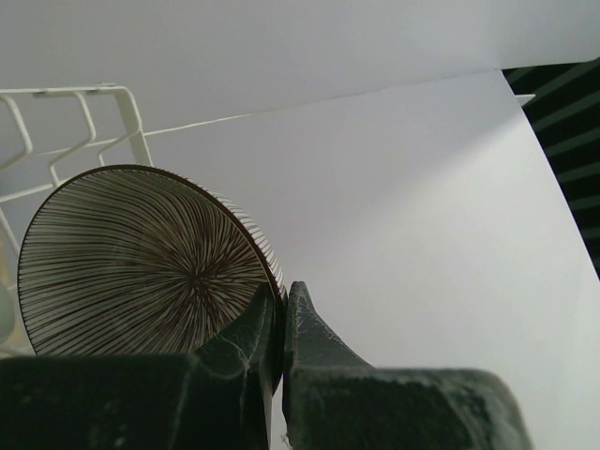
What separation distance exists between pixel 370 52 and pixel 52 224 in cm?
50.5

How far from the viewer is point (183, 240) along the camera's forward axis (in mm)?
160

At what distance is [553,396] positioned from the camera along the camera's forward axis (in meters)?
0.66

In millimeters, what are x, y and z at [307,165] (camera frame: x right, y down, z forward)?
(4, -106, 620)

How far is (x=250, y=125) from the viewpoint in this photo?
61.1 cm

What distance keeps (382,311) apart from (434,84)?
0.46 metres

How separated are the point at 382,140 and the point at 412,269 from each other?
237mm

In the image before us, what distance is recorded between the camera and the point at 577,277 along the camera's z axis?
2.388 ft

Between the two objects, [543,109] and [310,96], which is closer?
[310,96]

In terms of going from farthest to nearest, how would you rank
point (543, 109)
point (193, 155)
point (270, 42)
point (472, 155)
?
point (543, 109)
point (472, 155)
point (193, 155)
point (270, 42)

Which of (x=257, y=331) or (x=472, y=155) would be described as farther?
(x=472, y=155)

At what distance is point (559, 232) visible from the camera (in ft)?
2.42

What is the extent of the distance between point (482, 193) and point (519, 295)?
204mm

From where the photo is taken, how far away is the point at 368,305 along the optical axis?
1.961 ft

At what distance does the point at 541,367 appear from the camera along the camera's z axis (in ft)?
2.18

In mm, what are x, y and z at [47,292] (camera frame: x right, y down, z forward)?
(-115, 29, 161)

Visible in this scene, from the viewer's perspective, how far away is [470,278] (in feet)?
2.15

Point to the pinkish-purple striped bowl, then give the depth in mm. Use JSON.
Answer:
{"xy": [131, 252], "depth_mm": 167}
